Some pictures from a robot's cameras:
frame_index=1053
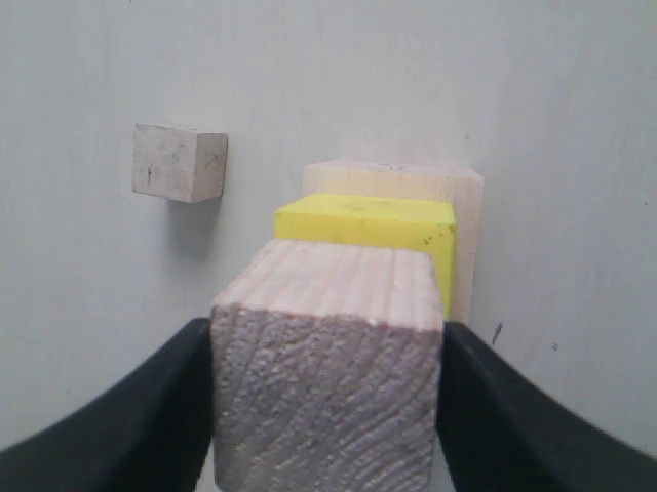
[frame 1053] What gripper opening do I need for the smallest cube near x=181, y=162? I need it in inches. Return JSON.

{"answer_in": 2.1}

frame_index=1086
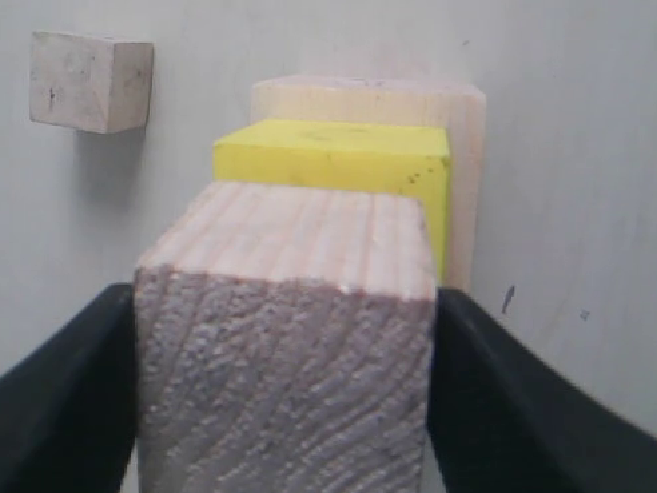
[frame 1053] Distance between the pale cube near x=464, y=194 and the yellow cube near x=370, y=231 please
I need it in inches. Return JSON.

{"answer_in": 2.7}

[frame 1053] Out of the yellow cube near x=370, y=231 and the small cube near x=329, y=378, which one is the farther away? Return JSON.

{"answer": "yellow cube"}

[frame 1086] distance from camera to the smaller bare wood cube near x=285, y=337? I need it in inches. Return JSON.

{"answer_in": 3.9}

